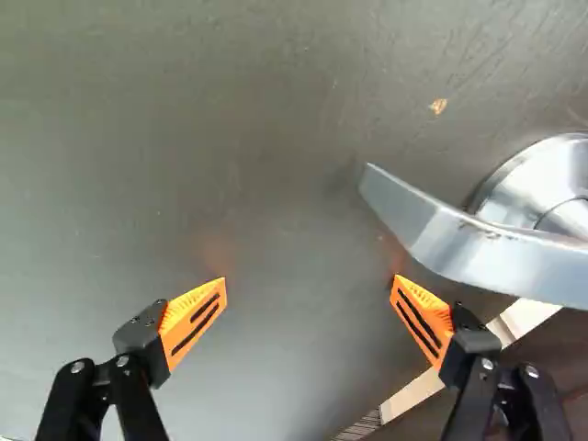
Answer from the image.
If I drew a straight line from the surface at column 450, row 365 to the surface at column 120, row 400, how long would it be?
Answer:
Somewhere around 15.0 centimetres.
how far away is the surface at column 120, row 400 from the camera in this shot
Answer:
Around 8.5 centimetres.
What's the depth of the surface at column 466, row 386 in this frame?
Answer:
It's roughly 9.0 centimetres from the lens.
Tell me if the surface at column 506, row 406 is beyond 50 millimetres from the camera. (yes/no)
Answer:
yes
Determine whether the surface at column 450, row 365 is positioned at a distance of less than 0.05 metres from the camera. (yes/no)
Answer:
no
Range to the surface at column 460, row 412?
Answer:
Depth: 8.1 centimetres.
